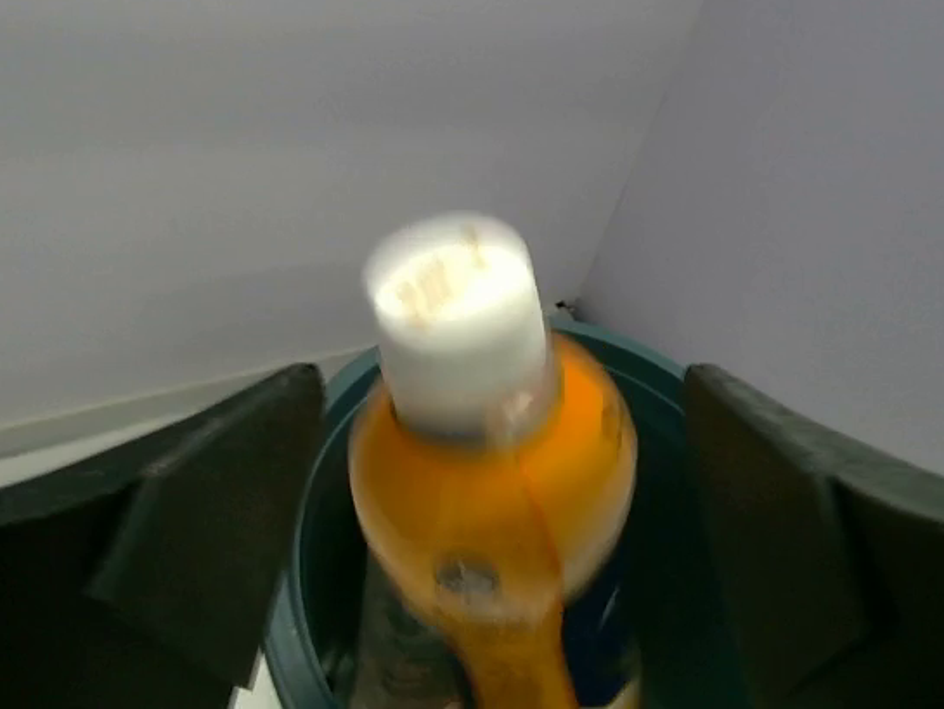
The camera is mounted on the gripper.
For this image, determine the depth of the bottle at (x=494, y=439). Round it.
14 cm
